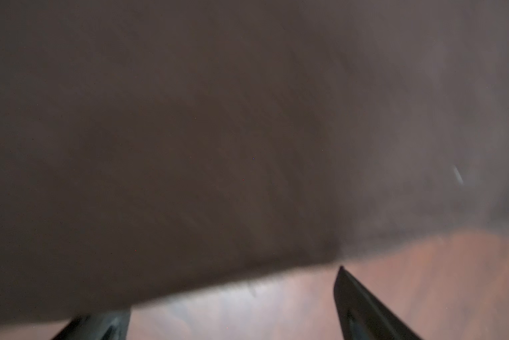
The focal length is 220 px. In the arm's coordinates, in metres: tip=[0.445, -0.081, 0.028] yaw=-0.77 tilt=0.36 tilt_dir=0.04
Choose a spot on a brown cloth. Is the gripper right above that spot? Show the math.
Brown cloth: pixel (390, 104)
Spot straight below the gripper: (224, 260)
Offset right in the picture ≈ 0.079 m
Offset up in the picture ≈ 0.068 m
Picture right, in the arm's axes = (cos(yaw), sin(yaw)) = (cos(-0.77), sin(-0.77)) = (0.718, -0.696)
Picture up, in the arm's axes = (-sin(yaw), cos(yaw)) = (0.696, 0.718)
Move = offset right × picture right + offset up × picture up = 0.079 × (0.718, -0.696) + 0.068 × (0.696, 0.718) = (0.104, -0.006) m
Goal = tip + move = (0.445, -0.081) + (0.104, -0.006) = (0.549, -0.087) m
Length of the move = √(0.104² + (-0.006)²) = 0.104 m
Lined up (within 0.02 m)? 0.104 ≥ 0.02, so no
